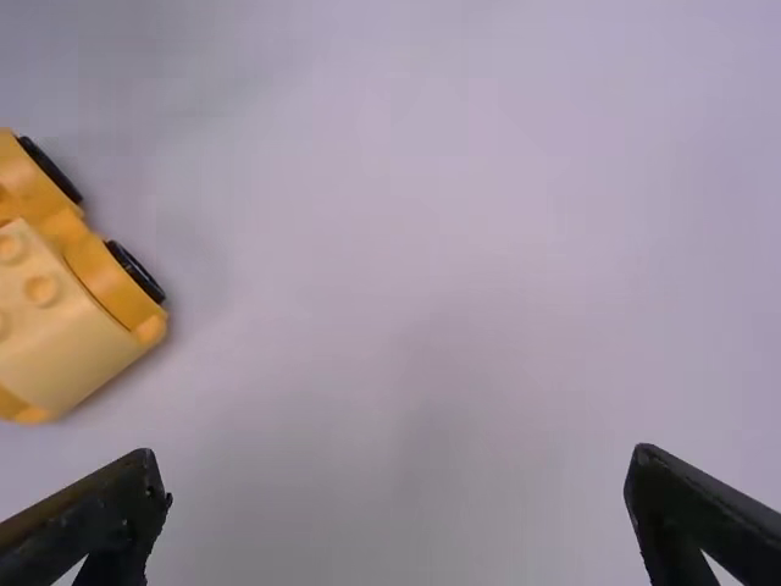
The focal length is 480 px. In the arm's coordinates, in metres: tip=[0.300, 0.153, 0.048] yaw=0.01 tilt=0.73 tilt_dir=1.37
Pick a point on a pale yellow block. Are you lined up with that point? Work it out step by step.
Pale yellow block: at (64, 347)
Where the gripper would land if it went straight down: (353, 450)
Offset right in the image ≈ -0.088 m
Offset up in the image ≈ 0.032 m
Image right, in the arm's axes = (cos(yaw), sin(yaw)) = (cos(0.01), sin(0.01)) = (1.000, 0.010)
Image up, in the arm's axes = (-sin(yaw), cos(yaw)) = (-0.010, 1.000)
Move = offset right × image right + offset up × image up = -0.088 × (1.000, 0.010) + 0.032 × (-0.010, 1.000) = (-0.088, 0.031) m
Goal = tip + move = (0.300, 0.153) + (-0.088, 0.031) = (0.212, 0.184) m
Distance to move = √((-0.088)² + 0.031²) = 0.093 m
Lined up (within 0.02 m)? 0.093 ≥ 0.02, so no
